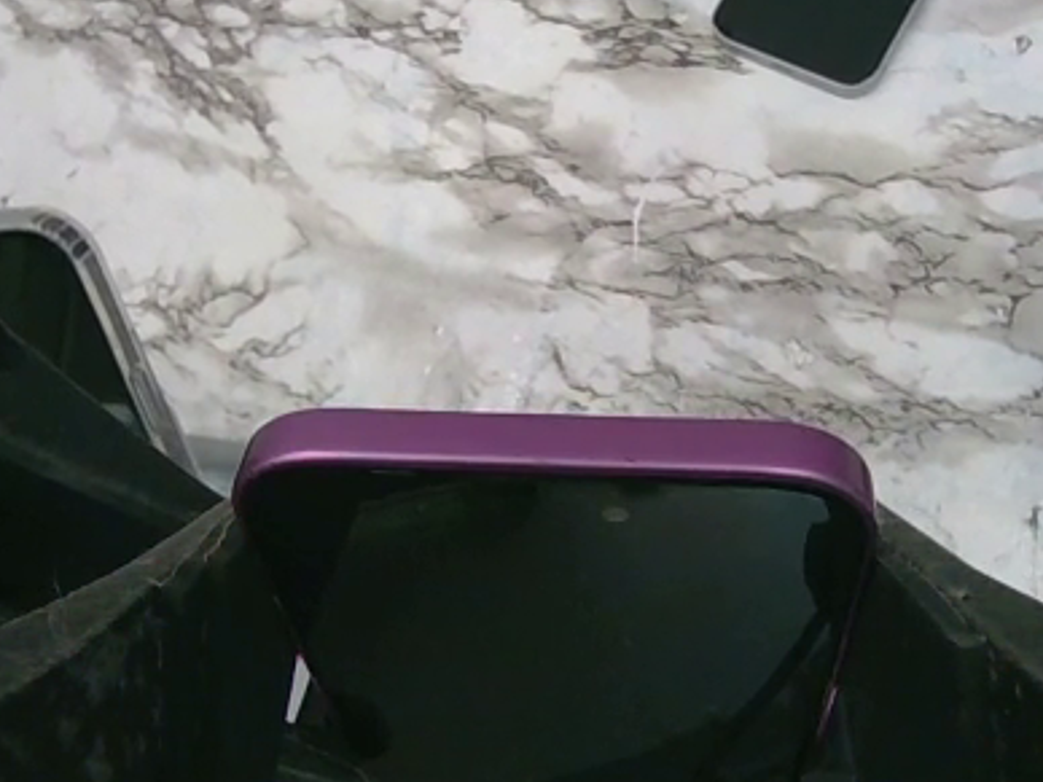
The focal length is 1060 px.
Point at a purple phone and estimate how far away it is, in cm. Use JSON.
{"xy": [557, 667], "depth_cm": 13.1}
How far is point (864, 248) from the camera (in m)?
0.390
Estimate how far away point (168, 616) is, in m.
0.099
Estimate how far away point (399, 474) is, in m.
0.109
